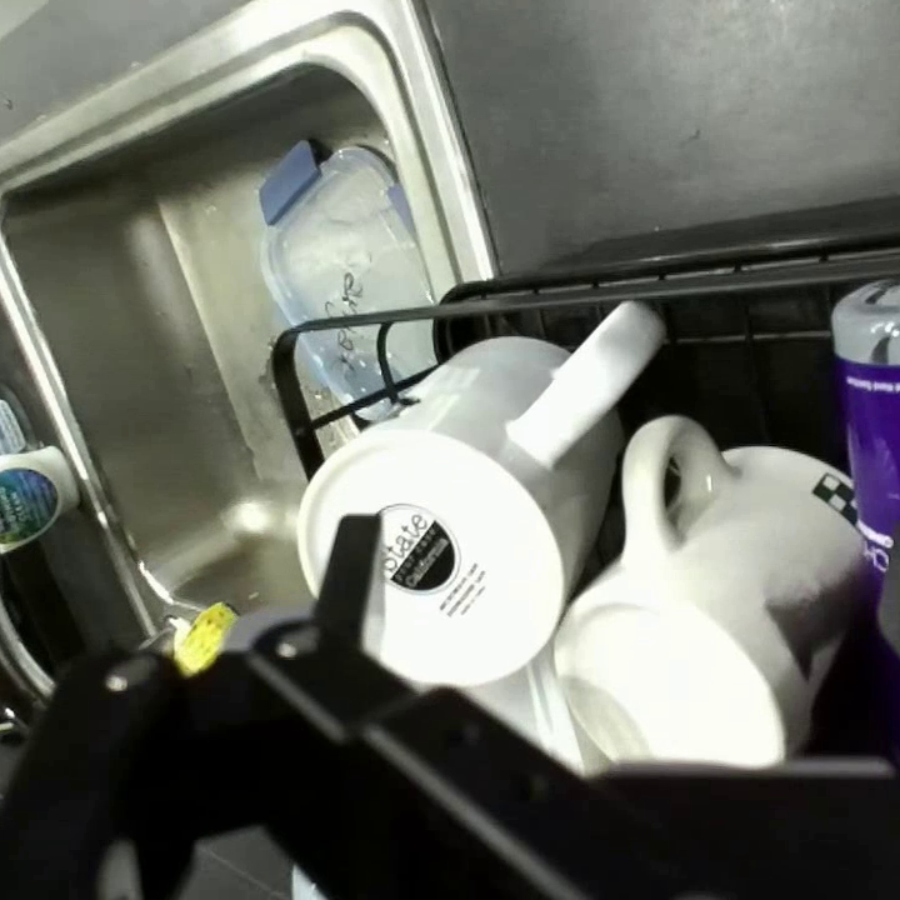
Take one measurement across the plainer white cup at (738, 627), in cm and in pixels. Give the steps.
Real size ≈ 7.1 cm
Edges: (600, 575), (833, 663)
Size in the image = sqrt((833 - 600)^2 + (663 - 575)^2) = 249 px
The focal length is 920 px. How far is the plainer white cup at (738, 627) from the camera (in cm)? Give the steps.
Depth = focal length * real size / size in the image = 920 * 7.1 / 249 = 26.2 cm
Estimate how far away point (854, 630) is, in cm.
27.5
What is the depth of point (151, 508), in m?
0.831
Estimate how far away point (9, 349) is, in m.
0.797
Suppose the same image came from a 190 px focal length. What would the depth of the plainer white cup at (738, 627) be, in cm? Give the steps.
Depth = focal length * real size / size in the image = 190 * 7.1 / 249 = 5.4 cm
